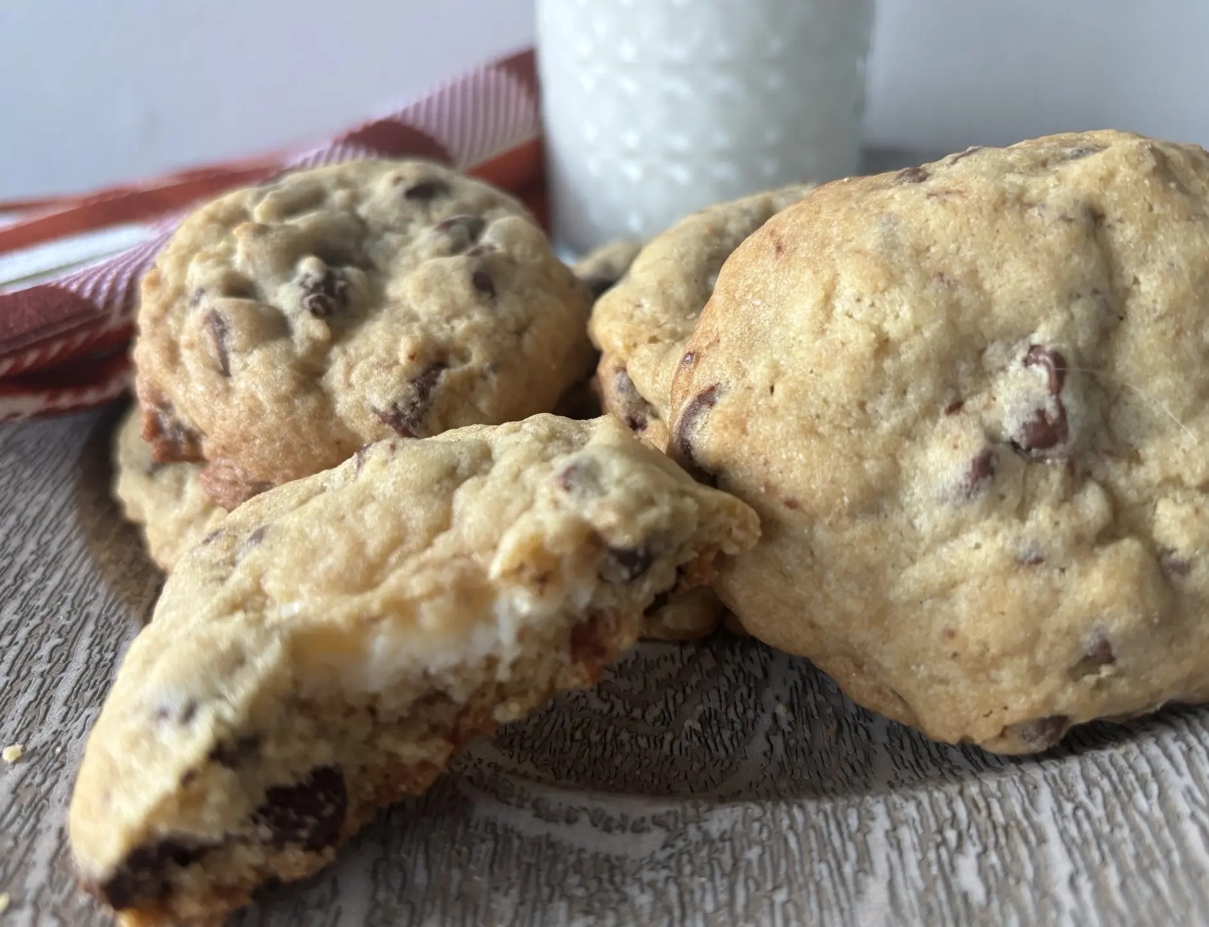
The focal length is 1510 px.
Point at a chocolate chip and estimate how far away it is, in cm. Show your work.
Pixel: (1044, 419)
Endpoints: (1040, 450), (1051, 348)
Apparent span = √((1051 − 1040)² + (450 − 348)²) = 103 px
Actual span ≈ 1.2 cm
Distance from the camera = focal length × actual span / apparent span = 1510 × 1.2 / 103 = 17.6 cm
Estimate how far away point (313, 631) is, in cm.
17.1
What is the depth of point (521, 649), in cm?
17.4
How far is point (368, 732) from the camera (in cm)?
17.7
